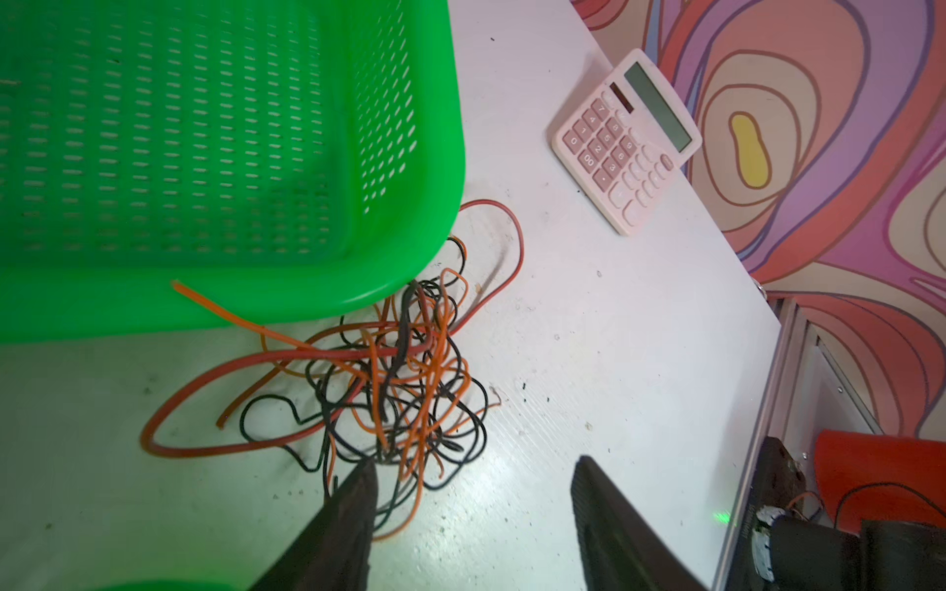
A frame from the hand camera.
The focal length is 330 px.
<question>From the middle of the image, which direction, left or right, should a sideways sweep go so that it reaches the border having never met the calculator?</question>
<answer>left</answer>
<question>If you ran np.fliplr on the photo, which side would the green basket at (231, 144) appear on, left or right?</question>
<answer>right</answer>
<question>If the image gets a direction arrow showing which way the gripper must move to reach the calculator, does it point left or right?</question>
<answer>right</answer>
